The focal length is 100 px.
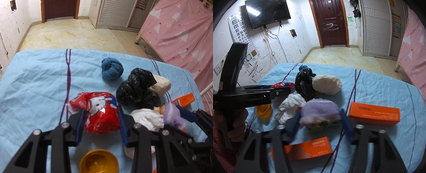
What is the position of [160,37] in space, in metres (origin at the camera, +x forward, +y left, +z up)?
(1.222, -0.876, 0.770)

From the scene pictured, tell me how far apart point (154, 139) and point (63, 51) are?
200 millimetres

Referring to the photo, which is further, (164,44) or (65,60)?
(164,44)

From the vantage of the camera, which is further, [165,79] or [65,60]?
[65,60]

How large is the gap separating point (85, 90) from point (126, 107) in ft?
0.218

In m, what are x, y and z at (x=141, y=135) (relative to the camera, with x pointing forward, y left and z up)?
(0.066, -0.028, -0.039)

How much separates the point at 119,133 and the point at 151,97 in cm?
6.6

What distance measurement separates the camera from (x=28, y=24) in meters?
1.236

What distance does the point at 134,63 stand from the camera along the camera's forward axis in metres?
0.202

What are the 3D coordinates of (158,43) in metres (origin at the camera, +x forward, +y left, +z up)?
(1.297, -0.846, 0.691)

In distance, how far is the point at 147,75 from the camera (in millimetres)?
125

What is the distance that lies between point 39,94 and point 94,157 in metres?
0.115

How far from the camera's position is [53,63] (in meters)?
0.149

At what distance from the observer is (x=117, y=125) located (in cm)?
9.9

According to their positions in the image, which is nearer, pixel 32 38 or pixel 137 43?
pixel 32 38

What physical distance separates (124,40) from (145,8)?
111.7 centimetres

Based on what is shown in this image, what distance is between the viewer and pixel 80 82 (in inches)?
5.72

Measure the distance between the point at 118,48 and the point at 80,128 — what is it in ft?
5.222

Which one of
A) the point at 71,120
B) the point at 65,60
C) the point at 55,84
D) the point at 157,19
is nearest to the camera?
the point at 71,120

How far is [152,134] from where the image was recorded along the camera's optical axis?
7.2 centimetres

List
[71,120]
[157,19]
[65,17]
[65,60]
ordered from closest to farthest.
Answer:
[71,120] → [65,60] → [157,19] → [65,17]

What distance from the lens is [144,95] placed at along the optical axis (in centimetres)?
12.5

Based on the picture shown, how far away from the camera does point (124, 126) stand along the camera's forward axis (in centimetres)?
8.0
